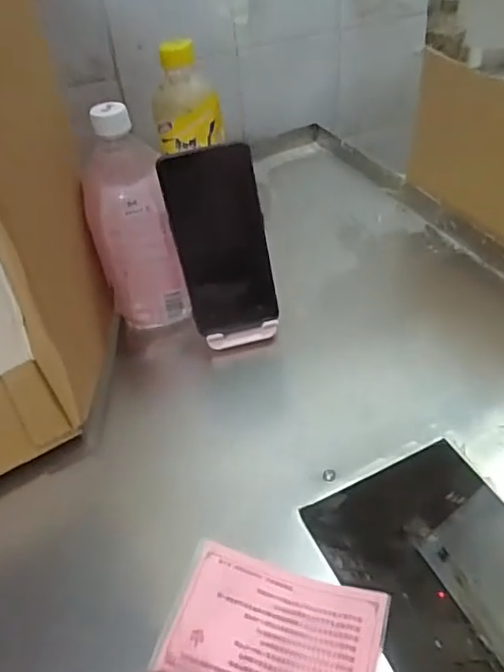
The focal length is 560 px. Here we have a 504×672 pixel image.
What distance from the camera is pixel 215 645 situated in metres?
0.33

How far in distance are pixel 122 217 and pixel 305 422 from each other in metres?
0.24

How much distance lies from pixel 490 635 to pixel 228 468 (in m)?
0.26

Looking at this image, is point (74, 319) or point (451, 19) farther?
point (451, 19)

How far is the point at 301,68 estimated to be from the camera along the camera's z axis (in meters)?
0.75

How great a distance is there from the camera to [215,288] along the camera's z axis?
49.0cm

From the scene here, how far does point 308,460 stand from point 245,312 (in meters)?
0.14

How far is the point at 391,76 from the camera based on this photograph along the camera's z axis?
0.81 metres

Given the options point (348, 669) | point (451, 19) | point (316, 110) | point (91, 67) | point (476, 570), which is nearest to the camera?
point (348, 669)

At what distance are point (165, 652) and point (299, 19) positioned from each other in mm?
712

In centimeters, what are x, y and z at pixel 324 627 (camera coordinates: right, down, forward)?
(4.3, 17.0, 33.0)

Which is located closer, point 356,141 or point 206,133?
point 206,133

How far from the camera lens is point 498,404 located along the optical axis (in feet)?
1.55

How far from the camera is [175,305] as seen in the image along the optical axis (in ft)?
1.74

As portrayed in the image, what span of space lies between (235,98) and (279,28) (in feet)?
0.34

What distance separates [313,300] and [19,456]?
289 millimetres

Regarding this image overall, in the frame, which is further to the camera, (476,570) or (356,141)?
(356,141)

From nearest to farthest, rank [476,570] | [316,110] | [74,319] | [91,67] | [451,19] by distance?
[74,319]
[476,570]
[91,67]
[316,110]
[451,19]

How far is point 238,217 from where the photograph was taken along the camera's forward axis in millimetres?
465

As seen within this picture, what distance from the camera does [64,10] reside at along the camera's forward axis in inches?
23.38

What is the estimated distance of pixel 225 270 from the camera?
19.08 inches

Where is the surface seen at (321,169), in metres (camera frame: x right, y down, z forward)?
(0.092, -0.223, 0.732)

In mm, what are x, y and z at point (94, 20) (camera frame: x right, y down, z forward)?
(-177, -354, 615)
